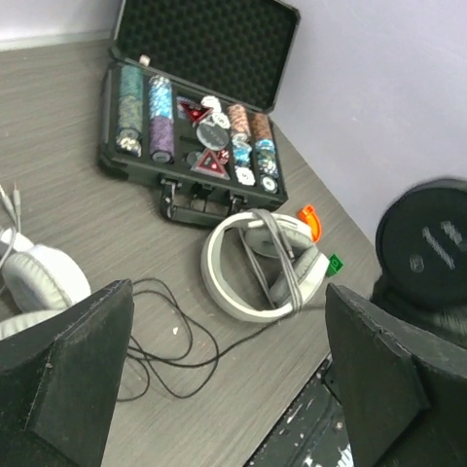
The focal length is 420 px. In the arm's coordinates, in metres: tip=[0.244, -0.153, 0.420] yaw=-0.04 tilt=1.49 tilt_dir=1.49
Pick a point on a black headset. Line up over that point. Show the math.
Black headset: pixel (448, 238)
Going straight down, the gripper lands at: (45, 444)
Gap right in the picture ~ 0.116 m
Gap up in the picture ~ 0.048 m
Picture right, in the arm's axes = (cos(yaw), sin(yaw)) = (cos(-0.04), sin(-0.04)) = (0.999, -0.040)
Picture up, in the arm's axes = (-sin(yaw), cos(yaw)) = (0.040, 0.999)
Move = gap right * picture right + gap up * picture up = 0.116 * (0.999, -0.040) + 0.048 * (0.040, 0.999) = (0.118, 0.043) m
Target = tip + move = (0.244, -0.153) + (0.118, 0.043) = (0.362, -0.110) m
Length of the move = sqrt(0.118**2 + 0.043**2) = 0.126 m
Lined up already (within 0.02 m)? 0.126 >= 0.02, so no
